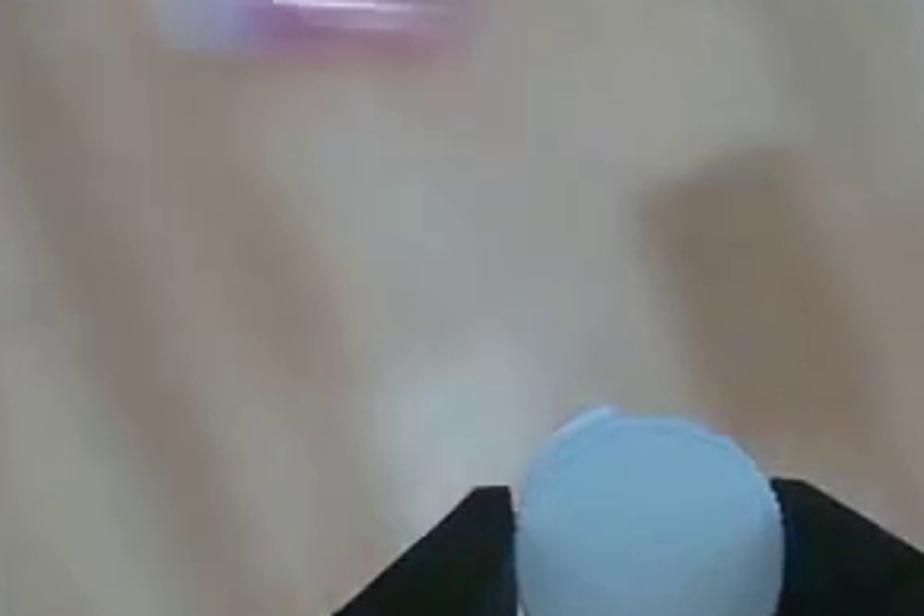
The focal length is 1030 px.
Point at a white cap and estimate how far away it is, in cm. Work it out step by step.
Position in the image: (649, 509)
Opposite edges: (518, 544), (782, 560)
Size in the image = sqrt((782 - 518)^2 + (560 - 544)^2) = 264 px
Real size ≈ 2.4 cm
Depth = focal length * real size / size in the image = 1030 * 2.4 / 264 = 9.4 cm
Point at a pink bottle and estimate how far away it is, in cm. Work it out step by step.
Position in the image: (277, 7)
Opposite edges: (157, 9), (462, 9)
Size in the image = 462 - 157 = 305 px
Real size ≈ 9.2 cm
Depth = focal length * real size / size in the image = 1030 * 9.2 / 305 = 31.1 cm
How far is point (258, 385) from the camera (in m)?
0.30
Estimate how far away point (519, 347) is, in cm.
29.2
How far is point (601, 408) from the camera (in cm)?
28.9
